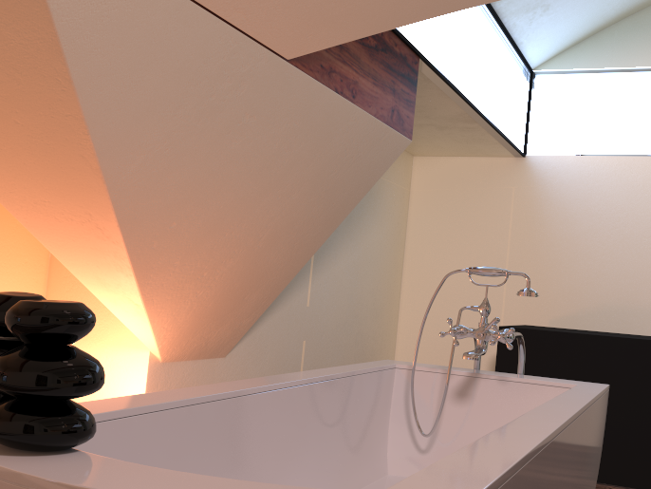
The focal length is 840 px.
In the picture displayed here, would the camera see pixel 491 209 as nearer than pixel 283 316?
No

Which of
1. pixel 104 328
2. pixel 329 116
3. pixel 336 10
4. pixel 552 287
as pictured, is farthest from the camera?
pixel 552 287

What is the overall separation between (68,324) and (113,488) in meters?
0.25

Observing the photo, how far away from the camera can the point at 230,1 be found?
2072 millimetres

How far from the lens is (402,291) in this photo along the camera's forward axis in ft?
19.8

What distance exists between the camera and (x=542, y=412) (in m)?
1.95

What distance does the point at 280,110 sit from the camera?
263cm

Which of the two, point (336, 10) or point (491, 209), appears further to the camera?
point (491, 209)

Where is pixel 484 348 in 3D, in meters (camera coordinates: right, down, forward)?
(0.51, 0.34, 2.70)

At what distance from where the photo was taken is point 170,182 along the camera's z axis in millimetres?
2475

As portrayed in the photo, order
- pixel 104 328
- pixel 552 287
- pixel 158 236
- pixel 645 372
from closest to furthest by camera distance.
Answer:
pixel 158 236 < pixel 104 328 < pixel 645 372 < pixel 552 287

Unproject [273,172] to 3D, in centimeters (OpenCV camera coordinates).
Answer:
(-18, -25, 288)

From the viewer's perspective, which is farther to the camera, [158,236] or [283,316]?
[283,316]

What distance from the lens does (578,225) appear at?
18.4 ft

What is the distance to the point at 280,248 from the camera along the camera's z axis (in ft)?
11.1

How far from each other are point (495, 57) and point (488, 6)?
0.46 meters

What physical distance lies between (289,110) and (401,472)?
126cm

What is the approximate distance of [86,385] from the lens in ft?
3.68

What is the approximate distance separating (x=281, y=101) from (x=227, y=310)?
1149 millimetres

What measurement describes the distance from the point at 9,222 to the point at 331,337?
7.12ft

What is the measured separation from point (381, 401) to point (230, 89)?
3.87 ft

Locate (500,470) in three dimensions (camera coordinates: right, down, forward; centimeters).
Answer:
(26, 34, 125)

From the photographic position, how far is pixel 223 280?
322 centimetres
